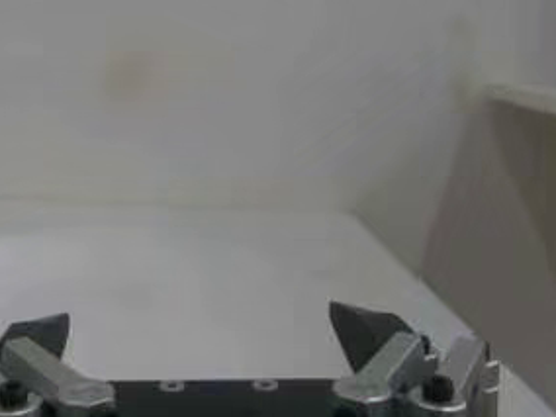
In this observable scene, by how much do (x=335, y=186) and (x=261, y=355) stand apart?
36.6cm

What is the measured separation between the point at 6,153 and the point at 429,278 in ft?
1.68

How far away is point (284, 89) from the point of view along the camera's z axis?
27.88 inches

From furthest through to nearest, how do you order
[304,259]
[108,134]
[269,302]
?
[108,134], [304,259], [269,302]

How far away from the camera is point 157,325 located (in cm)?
43.7

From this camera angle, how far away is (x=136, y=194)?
2.307 feet

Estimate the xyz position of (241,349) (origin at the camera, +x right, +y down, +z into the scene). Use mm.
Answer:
(-25, 90, 422)

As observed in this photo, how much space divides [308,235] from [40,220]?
0.27m

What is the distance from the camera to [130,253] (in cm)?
52.5

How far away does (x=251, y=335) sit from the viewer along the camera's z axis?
440 millimetres

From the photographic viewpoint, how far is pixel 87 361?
15.27 inches

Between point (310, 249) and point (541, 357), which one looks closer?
point (310, 249)

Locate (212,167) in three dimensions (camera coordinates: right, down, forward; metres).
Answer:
(-0.074, -0.046, 0.716)

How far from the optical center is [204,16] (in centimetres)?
66.5

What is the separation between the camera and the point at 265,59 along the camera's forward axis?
694mm

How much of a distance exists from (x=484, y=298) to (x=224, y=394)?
73.3 cm

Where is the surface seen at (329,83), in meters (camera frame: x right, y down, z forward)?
(0.054, -0.137, 0.717)

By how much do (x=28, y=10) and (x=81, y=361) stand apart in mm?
401

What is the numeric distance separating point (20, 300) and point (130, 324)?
83 mm

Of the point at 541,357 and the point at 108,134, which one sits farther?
the point at 541,357

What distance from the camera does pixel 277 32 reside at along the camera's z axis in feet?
2.26

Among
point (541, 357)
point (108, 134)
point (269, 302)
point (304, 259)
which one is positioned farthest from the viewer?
point (541, 357)

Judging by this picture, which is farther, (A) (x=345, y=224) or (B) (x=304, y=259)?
(A) (x=345, y=224)
